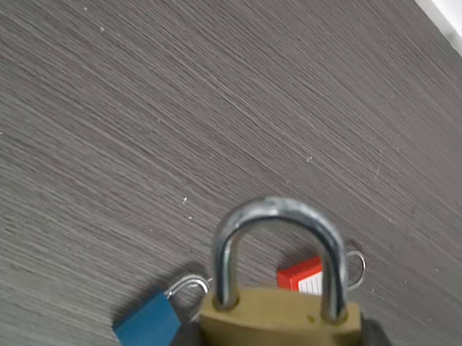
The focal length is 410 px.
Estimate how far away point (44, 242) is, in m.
0.240
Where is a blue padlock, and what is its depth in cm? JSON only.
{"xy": [146, 330], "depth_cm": 25.4}
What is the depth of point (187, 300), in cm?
28.3
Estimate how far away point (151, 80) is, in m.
0.283
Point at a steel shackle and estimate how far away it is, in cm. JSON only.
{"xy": [263, 209], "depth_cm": 8.6}
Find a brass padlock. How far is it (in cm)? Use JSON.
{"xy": [283, 337], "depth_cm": 8.5}
